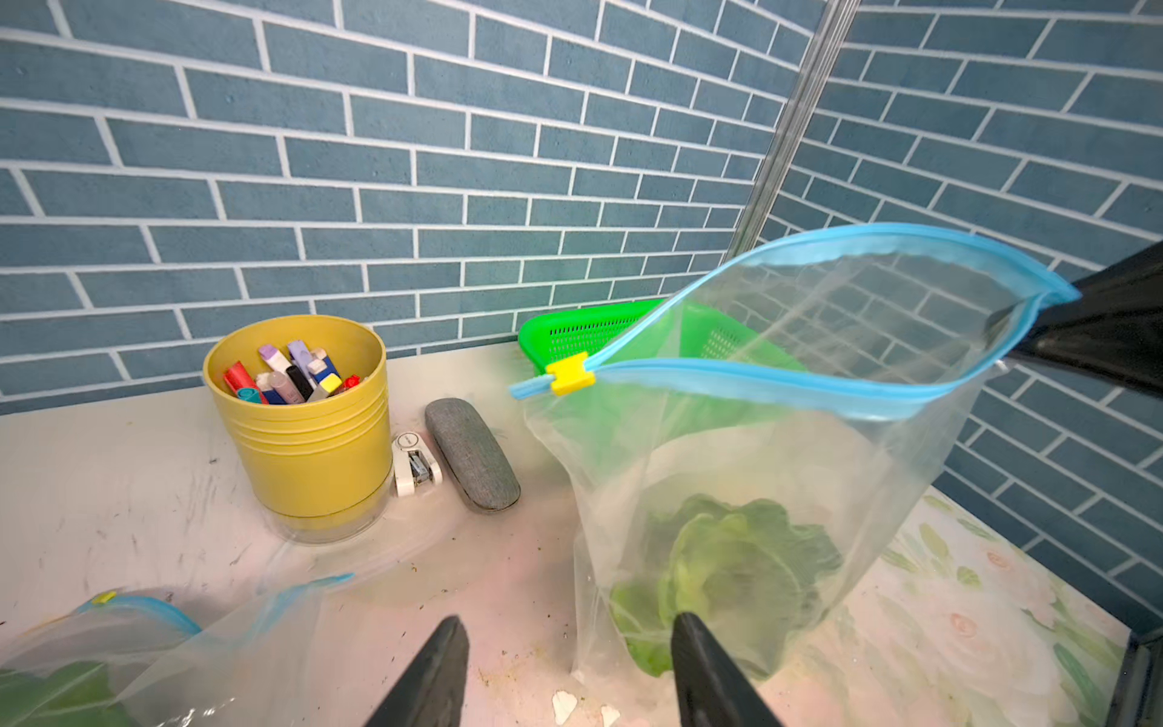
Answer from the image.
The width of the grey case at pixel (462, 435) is 5.6 cm.
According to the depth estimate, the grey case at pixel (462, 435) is 43.9 cm from the camera.
